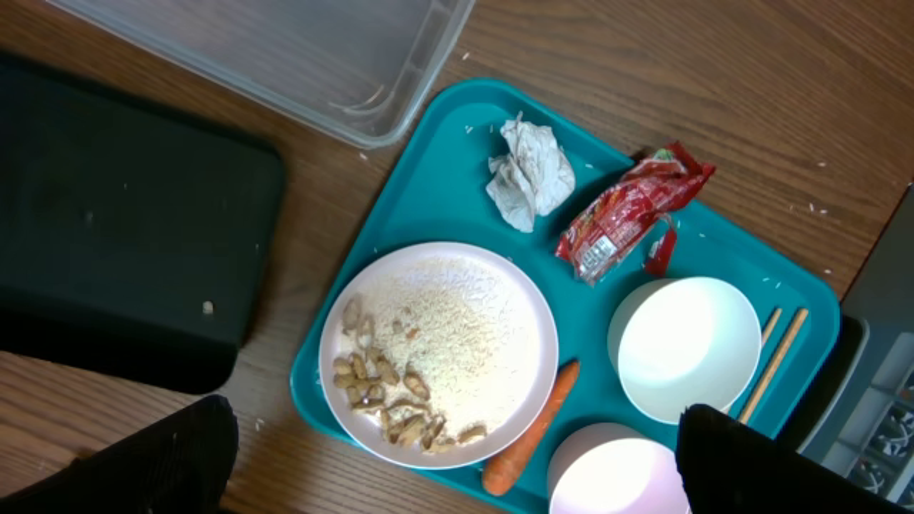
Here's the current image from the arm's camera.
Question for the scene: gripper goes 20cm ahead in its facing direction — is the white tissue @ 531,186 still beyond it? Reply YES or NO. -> YES
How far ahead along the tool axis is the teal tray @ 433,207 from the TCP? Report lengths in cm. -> Projected onto the approach axis, the distance from the fingertips to the teal tray @ 433,207 comes to 26.8cm.
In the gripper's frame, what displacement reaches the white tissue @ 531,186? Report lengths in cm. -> Measured from the fingertips in the tool frame, the white tissue @ 531,186 lies 5.2cm right, 2.7cm down and 24.6cm forward.
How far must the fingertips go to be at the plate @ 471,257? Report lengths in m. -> The plate @ 471,257 lies roughly 0.264m from the fingertips.
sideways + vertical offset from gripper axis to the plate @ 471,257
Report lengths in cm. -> To line the gripper up with the plate @ 471,257 in its own frame, it should move 1.0cm right and 8.4cm down.
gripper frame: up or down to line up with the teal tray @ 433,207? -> To aim directly at the teal tray @ 433,207, the end effector must shift, in its own frame, down.
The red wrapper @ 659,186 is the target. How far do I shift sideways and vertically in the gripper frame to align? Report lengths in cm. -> The alignment correction needed for the red wrapper @ 659,186 in gripper coordinates is 15.3cm right and 3.4cm down.
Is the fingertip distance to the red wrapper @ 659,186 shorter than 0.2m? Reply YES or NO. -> NO
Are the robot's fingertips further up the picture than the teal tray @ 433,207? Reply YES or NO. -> NO.
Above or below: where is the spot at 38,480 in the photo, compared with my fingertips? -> In the photo, the spot at 38,480 is below the fingertips.
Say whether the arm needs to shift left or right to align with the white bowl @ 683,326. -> Compared with the jaws, the white bowl @ 683,326 is off to the right.
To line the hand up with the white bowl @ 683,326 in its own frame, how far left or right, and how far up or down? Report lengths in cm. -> To center the white bowl @ 683,326 on the tool axis, the gripper moves 18.7cm right and 14.8cm down.
